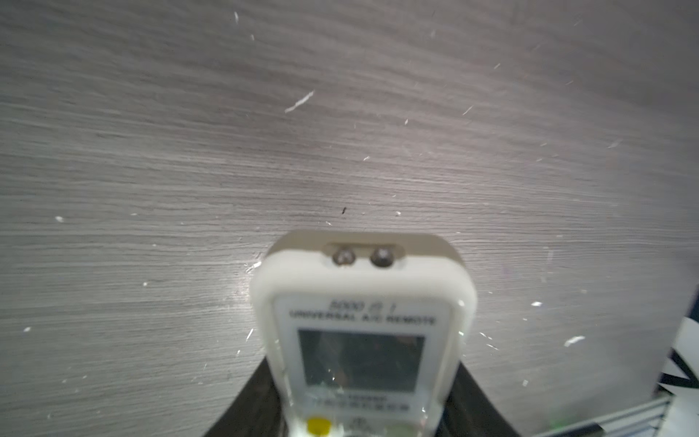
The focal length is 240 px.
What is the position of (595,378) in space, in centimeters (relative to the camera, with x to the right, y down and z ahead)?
(36.7, 24.6, 37.9)

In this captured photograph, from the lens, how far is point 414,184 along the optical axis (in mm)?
212

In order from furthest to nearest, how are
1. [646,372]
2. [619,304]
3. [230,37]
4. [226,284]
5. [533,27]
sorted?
[646,372], [619,304], [533,27], [226,284], [230,37]

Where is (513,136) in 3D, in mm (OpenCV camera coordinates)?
(147, -63, 231)

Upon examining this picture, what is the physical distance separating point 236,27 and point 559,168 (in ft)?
1.027

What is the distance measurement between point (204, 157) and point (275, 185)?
4.8cm

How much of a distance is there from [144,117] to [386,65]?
0.162 meters

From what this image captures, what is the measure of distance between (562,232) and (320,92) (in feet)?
0.987

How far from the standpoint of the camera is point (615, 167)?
283 mm

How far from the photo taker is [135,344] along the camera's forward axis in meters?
0.176

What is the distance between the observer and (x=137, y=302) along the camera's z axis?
170 mm

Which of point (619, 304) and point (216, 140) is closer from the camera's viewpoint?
point (216, 140)

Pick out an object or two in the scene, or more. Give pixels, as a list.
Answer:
- remote control (363,288)

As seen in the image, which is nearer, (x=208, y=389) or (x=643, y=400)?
(x=208, y=389)

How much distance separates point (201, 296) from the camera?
0.182m

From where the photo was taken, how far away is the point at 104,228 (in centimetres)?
15.5

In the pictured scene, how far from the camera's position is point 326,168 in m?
0.187

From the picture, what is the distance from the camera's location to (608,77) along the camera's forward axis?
0.248m
